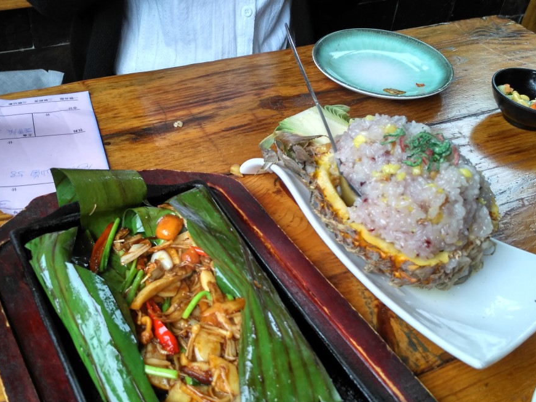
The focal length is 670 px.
Query: What's the range from the camera to the teal ceramic plate at pixel [382, 63] in inches? No need to be exact. Say it as you would aloud.
Result: thirty-one inches
Query: What's the range from the camera to the paper receipt in inches? No need to be exact. Say it as you would aloud.
Result: twenty-five inches
Query: What's the range from the camera to the banana leaf wrap at pixel [263, 319] in inches? No need to be exact. Say it as you would aloud.
Result: eighteen inches
